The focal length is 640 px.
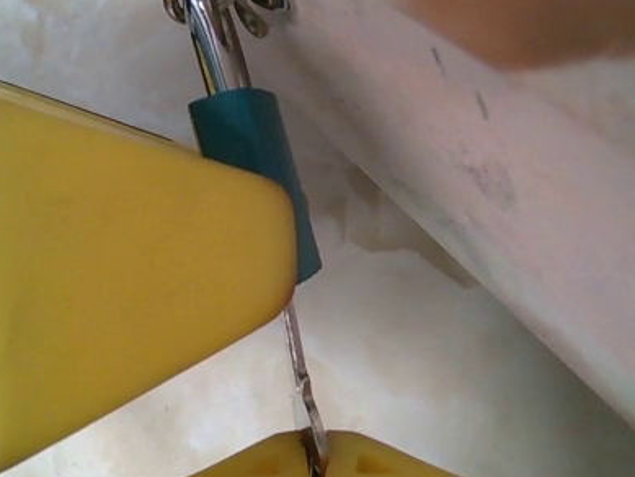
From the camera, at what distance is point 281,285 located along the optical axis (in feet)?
0.24

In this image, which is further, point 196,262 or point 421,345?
point 421,345

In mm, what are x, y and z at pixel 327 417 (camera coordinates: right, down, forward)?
(2, 41, 150)

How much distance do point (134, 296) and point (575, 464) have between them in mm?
98

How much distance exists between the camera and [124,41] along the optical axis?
0.793ft

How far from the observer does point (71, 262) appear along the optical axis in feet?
0.18

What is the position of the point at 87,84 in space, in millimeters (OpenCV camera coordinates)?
(-89, -60, 245)

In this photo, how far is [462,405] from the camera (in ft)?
0.45

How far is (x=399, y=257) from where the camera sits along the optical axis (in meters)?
0.15

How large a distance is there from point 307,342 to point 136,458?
59 mm

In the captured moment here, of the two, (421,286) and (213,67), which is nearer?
(213,67)

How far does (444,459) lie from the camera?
0.13 meters

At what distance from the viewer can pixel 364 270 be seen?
0.519 ft

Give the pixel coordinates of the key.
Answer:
(302, 389)

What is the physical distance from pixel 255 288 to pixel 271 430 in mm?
96

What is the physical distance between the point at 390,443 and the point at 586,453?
4.0 centimetres

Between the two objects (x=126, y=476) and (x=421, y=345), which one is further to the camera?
(x=126, y=476)

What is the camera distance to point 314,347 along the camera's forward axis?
0.16 meters
